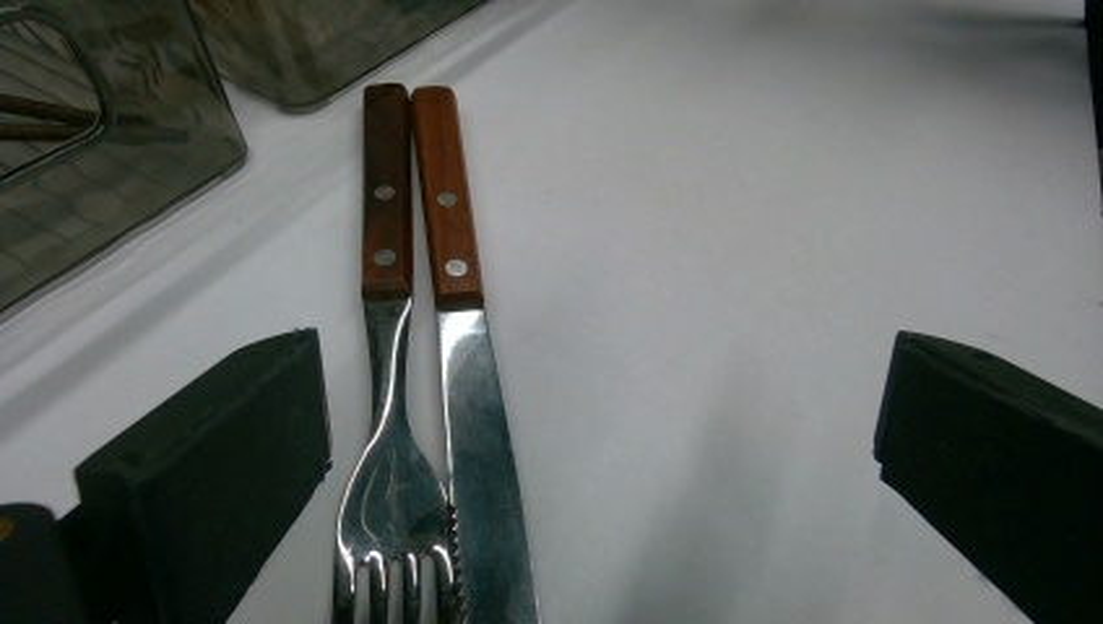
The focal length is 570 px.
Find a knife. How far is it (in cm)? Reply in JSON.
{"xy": [485, 487], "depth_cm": 12.4}
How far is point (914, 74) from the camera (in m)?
0.26
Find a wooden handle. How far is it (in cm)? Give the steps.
Position in the image: (446, 198)
Opposite edges: (422, 201), (466, 195)
Size in the image = sqrt((466 - 422)^2 + (201 - 195)^2) = 44 px
Physical size: about 1.3 cm
Distance from the camera = focal length * physical size / size in the image = 570 * 1.3 / 44 = 16.8 cm
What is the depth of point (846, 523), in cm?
12.8
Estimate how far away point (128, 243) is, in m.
0.16
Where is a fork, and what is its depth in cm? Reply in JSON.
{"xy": [391, 516], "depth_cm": 12.0}
